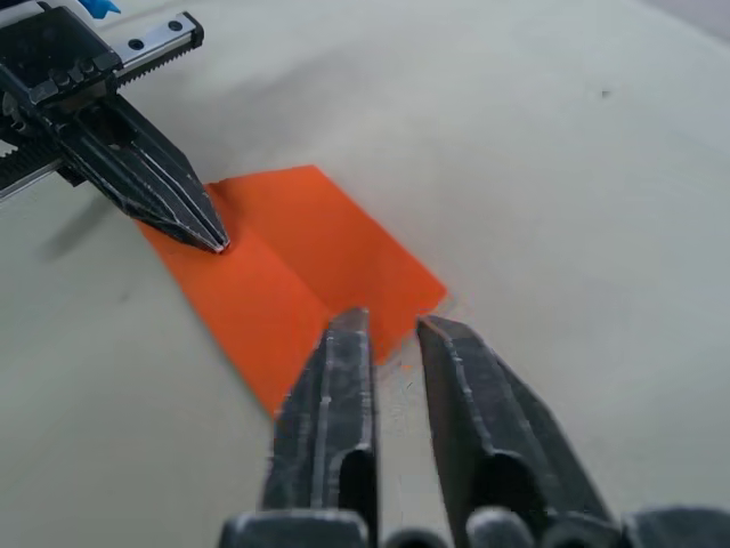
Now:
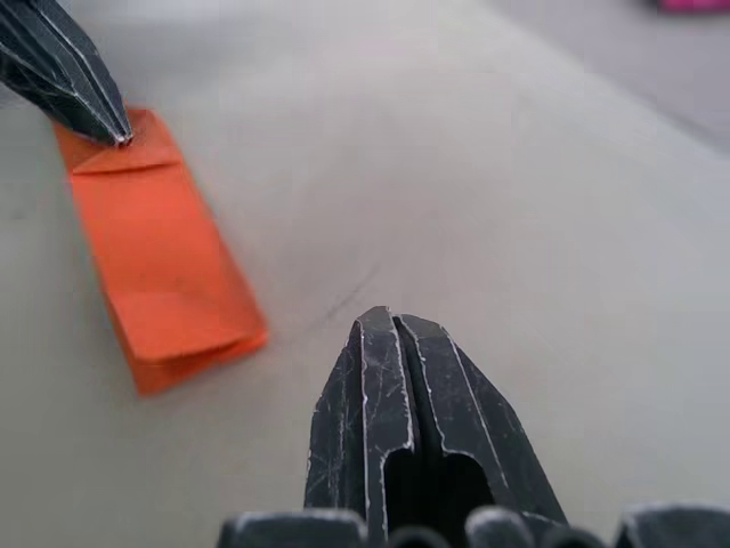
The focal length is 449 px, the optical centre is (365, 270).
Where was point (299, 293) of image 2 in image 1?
hidden
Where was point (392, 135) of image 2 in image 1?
[449, 171]
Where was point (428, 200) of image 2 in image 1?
[482, 247]
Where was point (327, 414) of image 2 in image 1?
on the gripper
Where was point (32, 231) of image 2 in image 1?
[141, 303]
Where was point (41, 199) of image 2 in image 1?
[145, 271]
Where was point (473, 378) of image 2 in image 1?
on the gripper
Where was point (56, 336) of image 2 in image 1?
[162, 400]
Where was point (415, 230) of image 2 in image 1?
[467, 283]
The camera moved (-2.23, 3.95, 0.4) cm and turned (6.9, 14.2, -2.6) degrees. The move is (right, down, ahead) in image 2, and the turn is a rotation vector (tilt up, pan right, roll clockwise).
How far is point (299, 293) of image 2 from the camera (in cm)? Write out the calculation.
In image 1: hidden, so can't triangulate
Estimated depth ~ 13.9 cm
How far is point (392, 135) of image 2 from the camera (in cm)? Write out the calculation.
In image 1: (449, 171)
Lens distortion: small
Corrected for the turn = (449, 171) rotated by (-6.9, -14.2, 2.6) degrees = (339, 229)
Parallax in y = 229 - 135 = 94 px
Pixels from centre = 229 - 270 = -41 px
Depth = (focal length * move down - pixels from centre * move ahead) / parallax = (449 * 3.95 - (-41) * 0.4) / 94 = (1773.55 - (-16.4)) / 94 = 1789.95 / 94 = 19.0 cm
